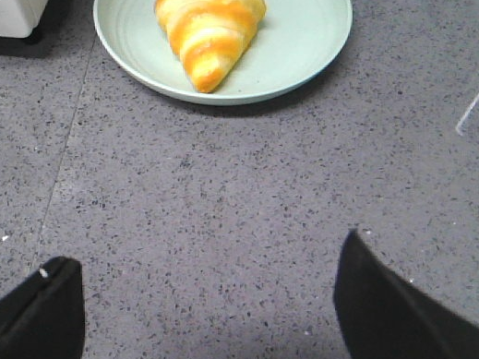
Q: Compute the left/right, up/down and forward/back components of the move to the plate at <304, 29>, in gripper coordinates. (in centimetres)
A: 8.0cm to the right, 4.2cm up, 28.0cm forward
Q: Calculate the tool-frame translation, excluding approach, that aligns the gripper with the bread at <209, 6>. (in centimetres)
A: 0.4cm to the right, 6.0cm up
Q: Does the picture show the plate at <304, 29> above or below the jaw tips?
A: Above
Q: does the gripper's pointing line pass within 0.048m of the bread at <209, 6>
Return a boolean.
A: False
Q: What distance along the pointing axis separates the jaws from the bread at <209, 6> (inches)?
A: 9.5in
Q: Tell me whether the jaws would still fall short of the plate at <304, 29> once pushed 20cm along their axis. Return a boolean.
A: True
